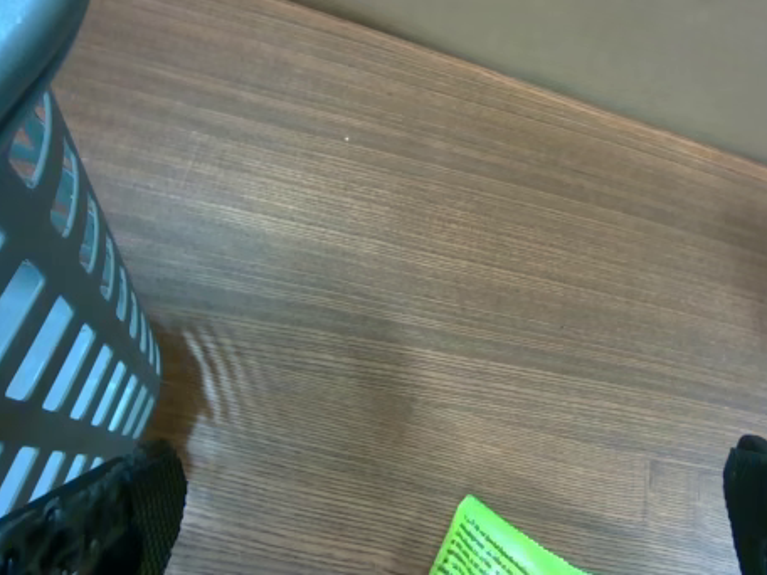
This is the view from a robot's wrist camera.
In this image, the grey slatted basket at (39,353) sits on the gripper's left.
